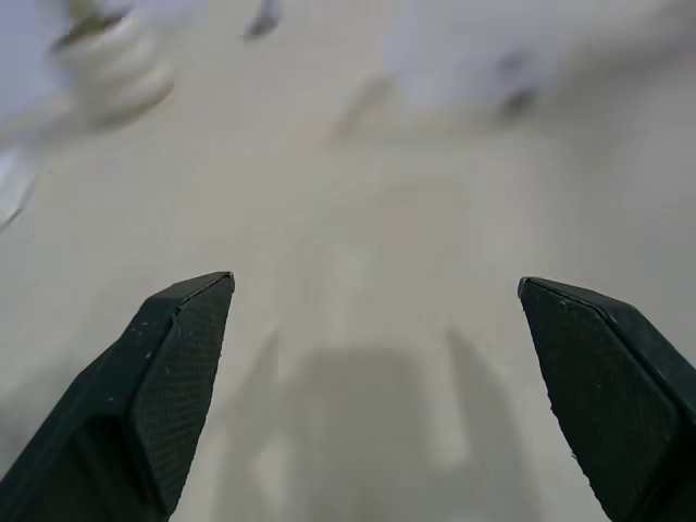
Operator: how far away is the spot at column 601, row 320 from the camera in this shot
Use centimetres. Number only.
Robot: 7.2
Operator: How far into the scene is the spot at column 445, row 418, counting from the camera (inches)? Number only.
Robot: 6.3
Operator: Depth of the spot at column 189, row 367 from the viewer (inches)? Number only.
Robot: 2.9
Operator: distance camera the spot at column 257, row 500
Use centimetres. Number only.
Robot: 16.1
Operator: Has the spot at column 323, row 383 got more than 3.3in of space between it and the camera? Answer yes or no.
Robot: Yes
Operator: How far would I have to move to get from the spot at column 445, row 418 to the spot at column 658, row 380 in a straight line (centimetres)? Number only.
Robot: 10.9
